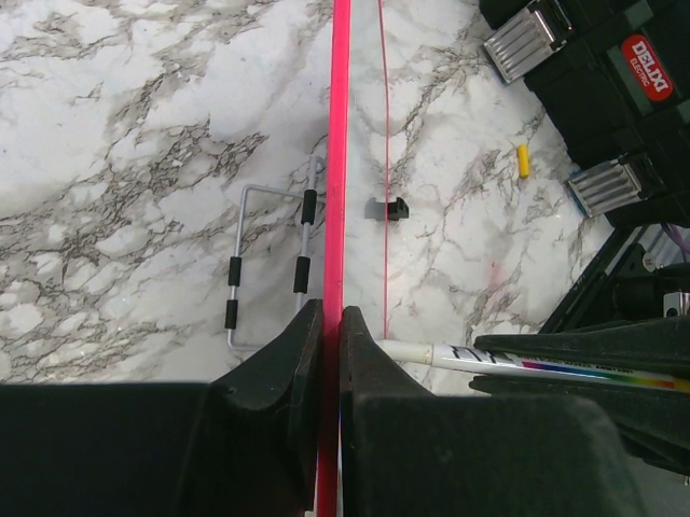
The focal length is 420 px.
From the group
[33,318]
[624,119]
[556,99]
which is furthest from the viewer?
[556,99]

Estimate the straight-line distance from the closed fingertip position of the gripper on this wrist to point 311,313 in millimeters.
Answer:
22

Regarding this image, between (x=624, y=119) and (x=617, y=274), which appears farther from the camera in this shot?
(x=617, y=274)

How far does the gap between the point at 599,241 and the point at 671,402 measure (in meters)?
0.543

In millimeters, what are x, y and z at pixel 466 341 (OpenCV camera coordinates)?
(136, 90, 483)

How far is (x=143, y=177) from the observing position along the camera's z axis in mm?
364

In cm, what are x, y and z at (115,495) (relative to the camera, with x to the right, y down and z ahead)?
(-1.6, 1.6, 2.9)

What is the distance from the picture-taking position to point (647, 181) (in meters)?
0.526

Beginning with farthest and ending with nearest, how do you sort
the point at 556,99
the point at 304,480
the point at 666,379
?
the point at 556,99 > the point at 666,379 > the point at 304,480

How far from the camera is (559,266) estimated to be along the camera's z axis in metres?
0.564

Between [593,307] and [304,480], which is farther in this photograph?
[593,307]

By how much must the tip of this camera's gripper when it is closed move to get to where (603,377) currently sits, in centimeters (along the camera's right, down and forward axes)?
(10.0, 2.3, 0.4)

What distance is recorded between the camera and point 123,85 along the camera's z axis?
36.8 cm

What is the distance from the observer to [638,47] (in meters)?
0.462

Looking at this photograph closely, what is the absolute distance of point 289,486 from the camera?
64mm

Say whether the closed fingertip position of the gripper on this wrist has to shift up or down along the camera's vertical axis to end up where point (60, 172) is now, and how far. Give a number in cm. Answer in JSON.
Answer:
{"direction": "up", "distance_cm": 9.2}

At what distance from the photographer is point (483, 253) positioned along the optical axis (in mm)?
512

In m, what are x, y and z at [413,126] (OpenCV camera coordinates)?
(0.077, -0.161, 0.496)

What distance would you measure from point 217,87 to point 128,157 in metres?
0.109

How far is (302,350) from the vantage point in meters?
0.098

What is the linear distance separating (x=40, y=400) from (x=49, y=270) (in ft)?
1.178

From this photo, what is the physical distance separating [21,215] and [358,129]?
1.047 ft

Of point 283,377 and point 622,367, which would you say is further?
point 622,367

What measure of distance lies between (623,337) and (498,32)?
0.519 m

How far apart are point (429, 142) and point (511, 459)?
1.656ft

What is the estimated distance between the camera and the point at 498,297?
51.2cm

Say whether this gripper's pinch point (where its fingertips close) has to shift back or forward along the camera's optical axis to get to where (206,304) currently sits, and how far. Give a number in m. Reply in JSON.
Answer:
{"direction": "forward", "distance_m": 0.222}
